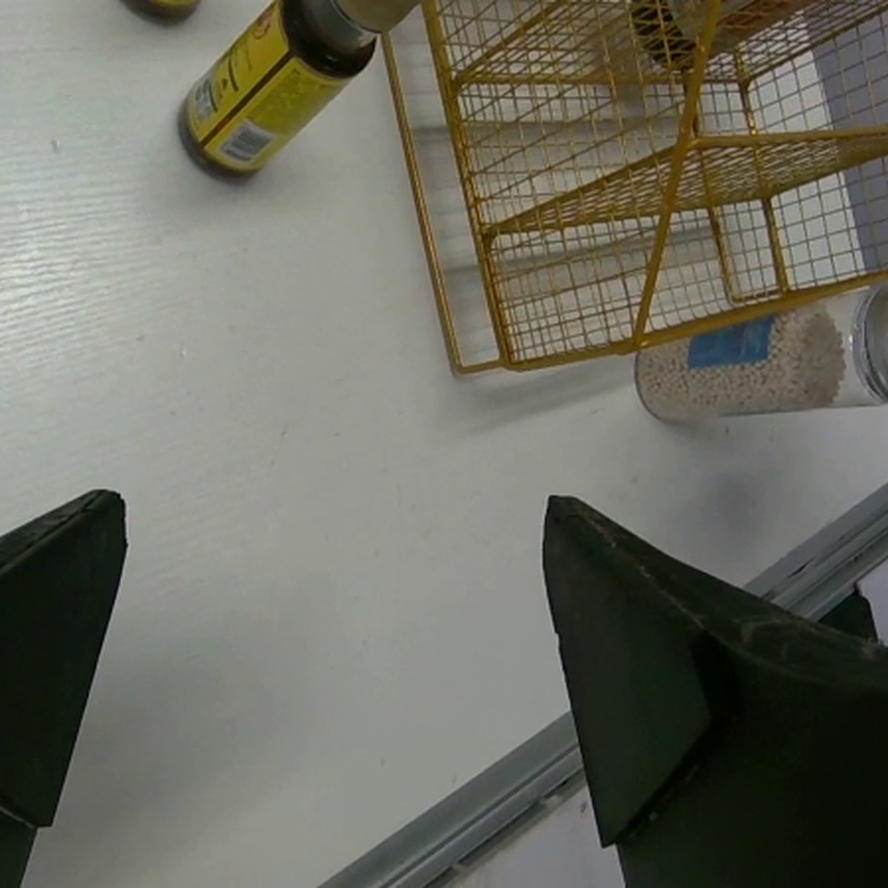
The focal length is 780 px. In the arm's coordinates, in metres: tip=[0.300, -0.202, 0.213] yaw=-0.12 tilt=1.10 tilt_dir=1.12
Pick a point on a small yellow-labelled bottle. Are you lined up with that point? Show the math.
Small yellow-labelled bottle: at (308, 44)
Where the gripper would land, going straight down: (91, 511)
Error right in the picture ~ 0.037 m
Error up in the picture ~ 0.155 m
Picture right, in the arm's axes = (cos(yaw), sin(yaw)) = (cos(-0.12), sin(-0.12)) = (0.993, -0.120)
Picture up, in the arm's axes = (-sin(yaw), cos(yaw)) = (0.120, 0.993)
Move = error right * picture right + error up * picture up = 0.037 * (0.993, -0.120) + 0.155 * (0.120, 0.993) = (0.055, 0.149) m
Target = tip + move = (0.300, -0.202) + (0.055, 0.149) = (0.355, -0.053) m
Length of the move = sqrt(0.055**2 + 0.149**2) = 0.159 m
Lined up (within 0.02 m)? 0.159 >= 0.02, so no
